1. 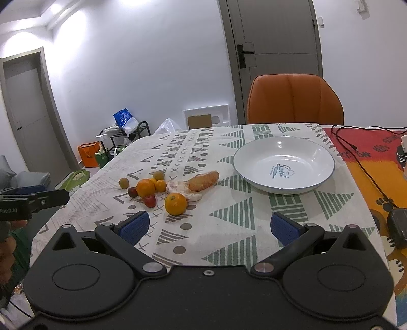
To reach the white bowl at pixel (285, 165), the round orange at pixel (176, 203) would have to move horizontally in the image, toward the right.
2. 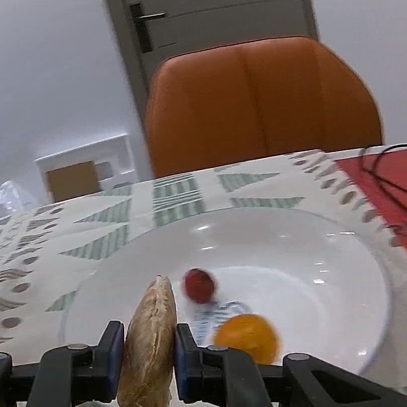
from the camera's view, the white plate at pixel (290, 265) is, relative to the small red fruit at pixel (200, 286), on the right.
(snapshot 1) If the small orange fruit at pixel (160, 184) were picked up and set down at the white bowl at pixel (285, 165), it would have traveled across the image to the right.
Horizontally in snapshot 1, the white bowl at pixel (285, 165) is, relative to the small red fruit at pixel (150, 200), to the right.
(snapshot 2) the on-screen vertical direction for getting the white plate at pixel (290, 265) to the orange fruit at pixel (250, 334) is down
